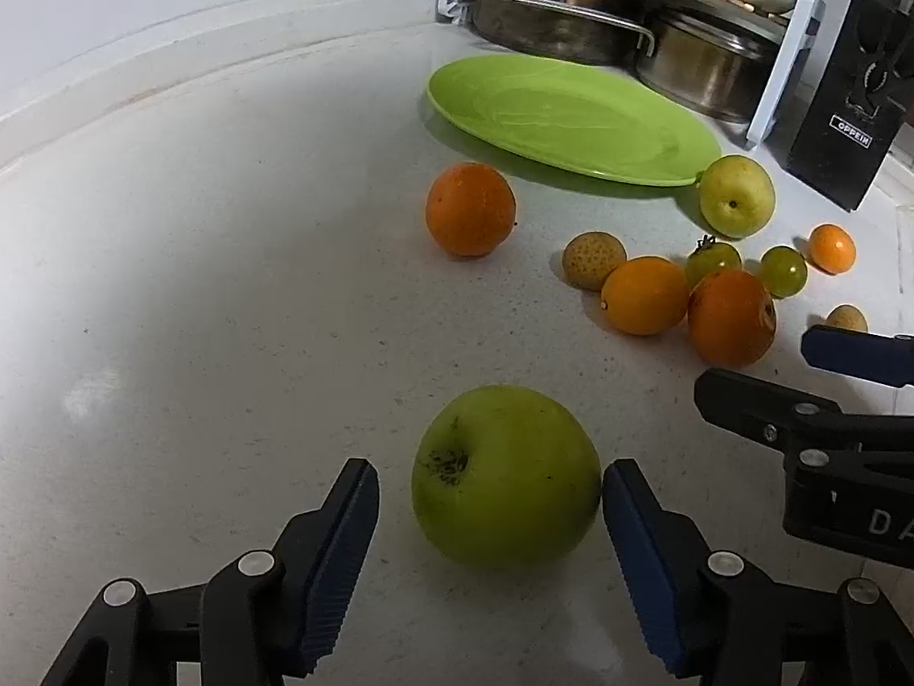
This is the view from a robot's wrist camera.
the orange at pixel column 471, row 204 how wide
3.9 centimetres.
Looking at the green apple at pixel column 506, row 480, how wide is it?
4.5 centimetres.
